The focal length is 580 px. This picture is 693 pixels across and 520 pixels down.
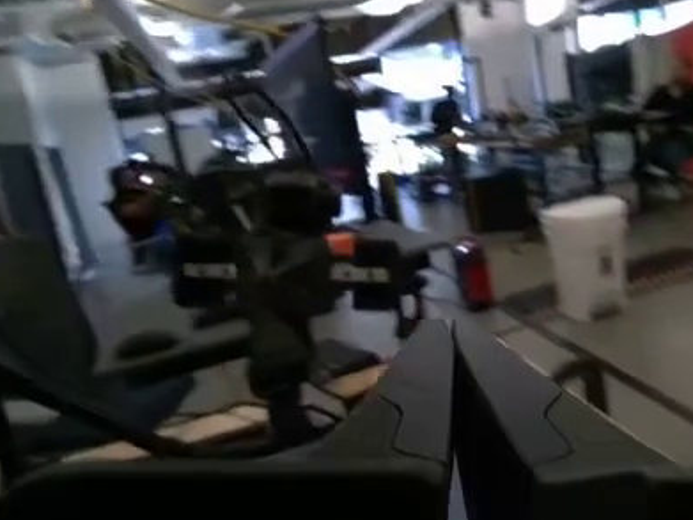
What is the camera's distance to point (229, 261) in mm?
506

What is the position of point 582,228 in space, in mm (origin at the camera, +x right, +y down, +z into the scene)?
(1232, -166, 2914)

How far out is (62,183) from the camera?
5366 mm

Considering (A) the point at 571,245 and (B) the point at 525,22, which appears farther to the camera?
(B) the point at 525,22

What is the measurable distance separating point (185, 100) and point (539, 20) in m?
3.42

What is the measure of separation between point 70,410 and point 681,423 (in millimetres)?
2080

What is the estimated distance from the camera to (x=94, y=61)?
5.29 m

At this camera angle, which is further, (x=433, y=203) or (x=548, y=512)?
(x=433, y=203)

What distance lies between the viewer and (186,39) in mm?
5442

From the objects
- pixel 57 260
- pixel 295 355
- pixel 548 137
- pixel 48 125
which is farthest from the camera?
pixel 48 125

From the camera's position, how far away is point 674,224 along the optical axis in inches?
170.08

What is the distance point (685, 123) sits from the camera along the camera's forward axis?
4446 millimetres

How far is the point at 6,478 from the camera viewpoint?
0.78m

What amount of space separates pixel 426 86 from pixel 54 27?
130.63 inches

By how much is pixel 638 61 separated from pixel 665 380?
10.697 feet

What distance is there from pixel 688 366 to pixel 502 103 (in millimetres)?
3660

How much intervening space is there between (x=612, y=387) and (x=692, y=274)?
141.0 centimetres

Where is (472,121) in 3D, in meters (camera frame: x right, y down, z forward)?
(1.197, -1.309, 5.354)

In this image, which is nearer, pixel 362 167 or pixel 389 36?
pixel 362 167

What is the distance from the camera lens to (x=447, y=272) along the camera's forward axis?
13.616 feet

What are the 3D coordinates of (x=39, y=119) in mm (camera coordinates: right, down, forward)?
(-2675, -1232, 5248)

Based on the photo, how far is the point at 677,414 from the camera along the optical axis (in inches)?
83.01

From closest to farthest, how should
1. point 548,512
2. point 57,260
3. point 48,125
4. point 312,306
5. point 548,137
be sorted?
point 548,512 < point 312,306 < point 57,260 < point 548,137 < point 48,125
